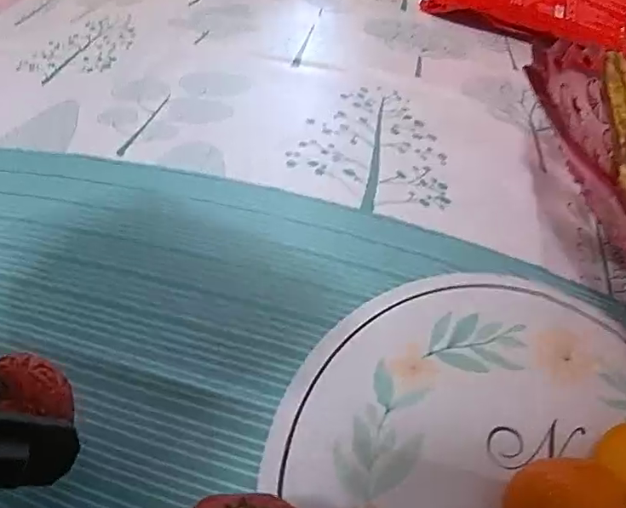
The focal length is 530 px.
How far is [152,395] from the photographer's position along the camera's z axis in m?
0.164

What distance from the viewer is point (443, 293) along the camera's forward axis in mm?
211

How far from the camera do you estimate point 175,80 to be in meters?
0.315

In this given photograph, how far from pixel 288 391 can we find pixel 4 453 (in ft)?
0.325

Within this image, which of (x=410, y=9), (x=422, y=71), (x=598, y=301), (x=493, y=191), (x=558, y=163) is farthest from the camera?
(x=410, y=9)

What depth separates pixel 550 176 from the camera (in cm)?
29.0

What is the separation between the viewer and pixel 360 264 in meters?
0.216

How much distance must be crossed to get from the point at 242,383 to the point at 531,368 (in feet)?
0.373

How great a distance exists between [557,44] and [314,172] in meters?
0.171

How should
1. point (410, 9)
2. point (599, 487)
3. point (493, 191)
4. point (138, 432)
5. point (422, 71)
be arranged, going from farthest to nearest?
point (410, 9) → point (422, 71) → point (493, 191) → point (138, 432) → point (599, 487)

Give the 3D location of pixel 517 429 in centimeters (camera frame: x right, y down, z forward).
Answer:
(7.6, 5.9, 17.2)

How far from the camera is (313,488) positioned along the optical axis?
0.148 m

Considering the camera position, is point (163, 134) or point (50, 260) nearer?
point (50, 260)

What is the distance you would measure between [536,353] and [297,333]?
0.322ft

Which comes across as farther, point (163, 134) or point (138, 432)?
point (163, 134)

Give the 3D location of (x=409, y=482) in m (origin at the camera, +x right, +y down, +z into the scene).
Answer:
(0.033, 0.071, 0.154)

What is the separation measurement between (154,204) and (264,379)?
10.3 cm

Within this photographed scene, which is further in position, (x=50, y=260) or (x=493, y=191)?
(x=493, y=191)

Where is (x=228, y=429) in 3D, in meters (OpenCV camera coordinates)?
(-0.027, 0.056, 0.159)

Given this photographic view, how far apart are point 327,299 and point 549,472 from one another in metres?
0.104

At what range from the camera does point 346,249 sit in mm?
221

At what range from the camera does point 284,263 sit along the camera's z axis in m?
0.212

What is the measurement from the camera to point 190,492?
0.143 m
